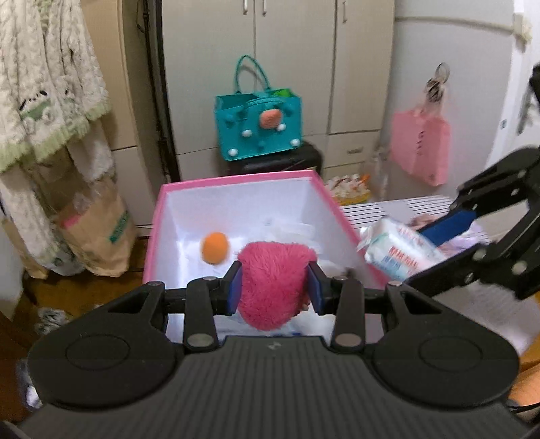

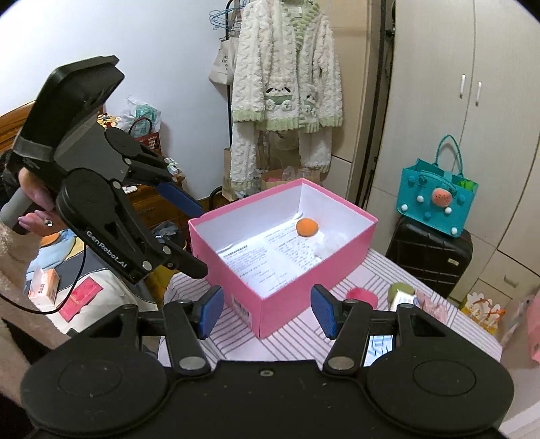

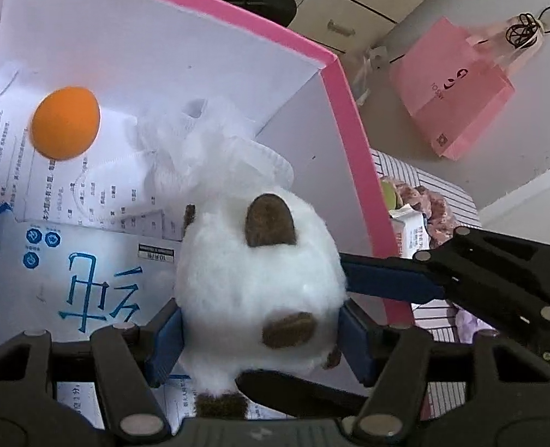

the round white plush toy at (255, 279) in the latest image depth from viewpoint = 5 in
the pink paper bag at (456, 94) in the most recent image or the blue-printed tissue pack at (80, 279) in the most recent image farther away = the pink paper bag
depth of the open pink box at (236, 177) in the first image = 12 in
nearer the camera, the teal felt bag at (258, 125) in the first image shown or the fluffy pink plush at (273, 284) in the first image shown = the fluffy pink plush
